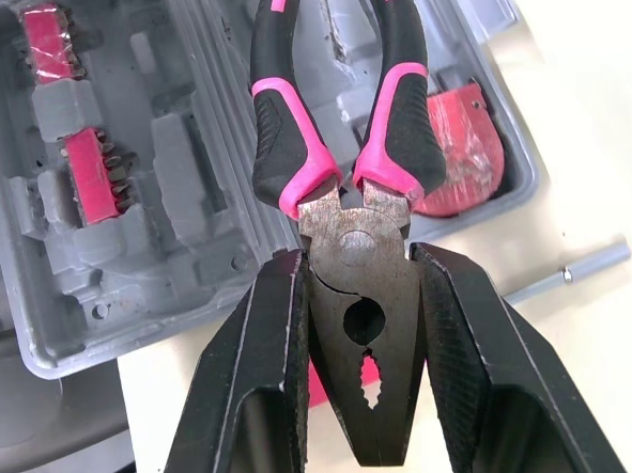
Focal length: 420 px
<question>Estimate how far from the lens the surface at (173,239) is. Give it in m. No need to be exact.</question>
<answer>0.20 m.</answer>
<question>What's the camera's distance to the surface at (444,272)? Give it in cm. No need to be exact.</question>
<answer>7 cm.</answer>
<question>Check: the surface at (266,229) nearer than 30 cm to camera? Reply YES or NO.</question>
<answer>YES.</answer>
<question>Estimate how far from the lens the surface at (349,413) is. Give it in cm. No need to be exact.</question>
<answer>8 cm.</answer>
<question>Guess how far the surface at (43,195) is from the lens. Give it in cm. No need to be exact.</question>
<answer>21 cm.</answer>
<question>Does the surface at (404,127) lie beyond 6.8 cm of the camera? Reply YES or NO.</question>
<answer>YES.</answer>
